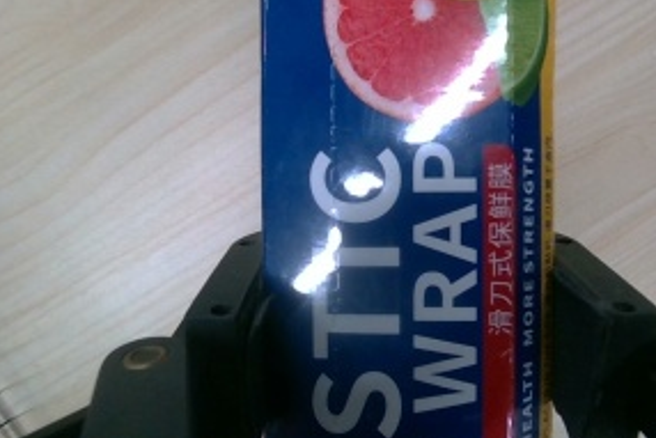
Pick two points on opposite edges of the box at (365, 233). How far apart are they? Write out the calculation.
Real size: about 4.6 cm
Opposite edges: (264, 233), (551, 233)
Size in pixels = 551 - 264 = 287 px
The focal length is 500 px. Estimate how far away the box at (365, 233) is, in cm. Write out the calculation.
Distance from the camera = focal length * real size / size in pixels = 500 * 4.6 / 287 = 8.0 cm
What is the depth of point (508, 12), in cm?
7.8
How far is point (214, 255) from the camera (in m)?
0.201
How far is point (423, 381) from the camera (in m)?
0.080
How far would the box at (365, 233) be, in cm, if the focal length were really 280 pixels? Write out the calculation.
Distance from the camera = focal length * real size / size in pixels = 280 * 4.6 / 287 = 4.5 cm
